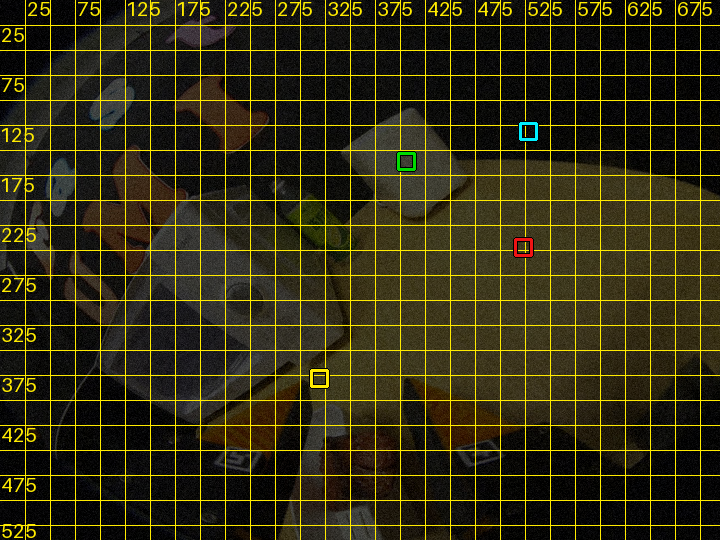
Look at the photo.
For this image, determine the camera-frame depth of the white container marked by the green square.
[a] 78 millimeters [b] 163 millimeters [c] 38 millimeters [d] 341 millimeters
d
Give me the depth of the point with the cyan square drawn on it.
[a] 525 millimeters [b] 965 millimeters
a
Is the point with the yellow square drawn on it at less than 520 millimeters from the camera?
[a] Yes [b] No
a
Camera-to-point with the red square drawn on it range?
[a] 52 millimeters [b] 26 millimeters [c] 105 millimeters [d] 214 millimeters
d
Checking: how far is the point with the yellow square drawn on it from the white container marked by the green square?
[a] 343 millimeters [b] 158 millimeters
a
